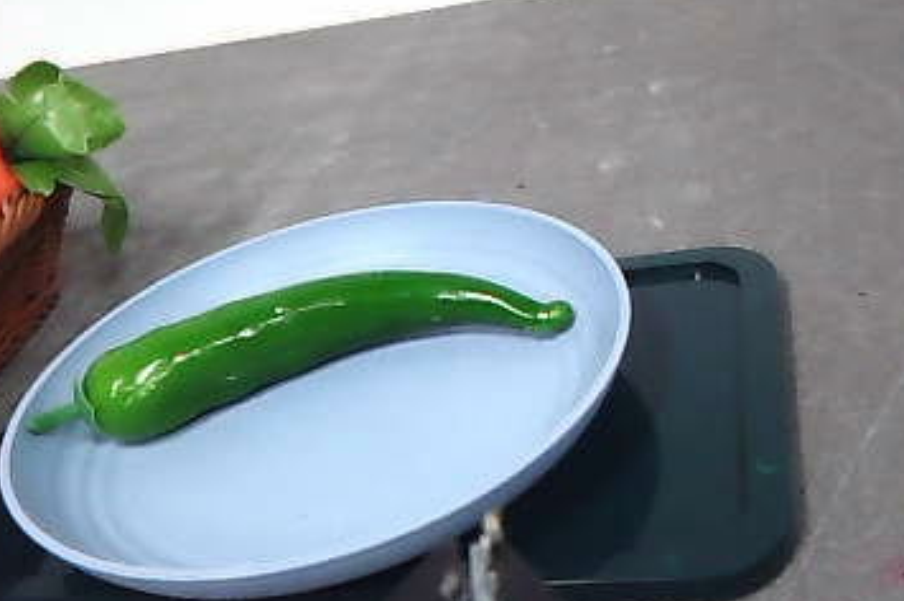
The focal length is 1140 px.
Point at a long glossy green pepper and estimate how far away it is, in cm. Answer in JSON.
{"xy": [192, 365], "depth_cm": 37.5}
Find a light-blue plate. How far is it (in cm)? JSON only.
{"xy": [324, 480], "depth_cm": 34.6}
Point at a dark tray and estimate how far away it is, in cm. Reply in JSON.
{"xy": [673, 502], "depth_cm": 30.8}
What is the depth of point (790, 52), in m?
0.556
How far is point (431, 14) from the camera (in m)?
0.738
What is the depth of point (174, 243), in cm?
53.3
